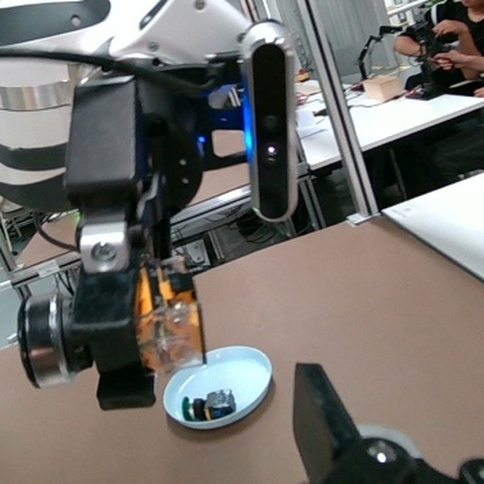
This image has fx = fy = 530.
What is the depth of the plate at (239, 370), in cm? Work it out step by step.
True size ≈ 18.1 cm
Edge pixels: (173, 419), (267, 357)
Size in pixels = √((267 - 173)² + (419 - 357)²) = 113 px
Distance from the camera = focal length × true size / size in pixels = 530 × 18.1 / 113 = 84.9 cm
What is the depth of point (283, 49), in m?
0.274
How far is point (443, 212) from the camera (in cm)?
117.7
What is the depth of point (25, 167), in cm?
36.0
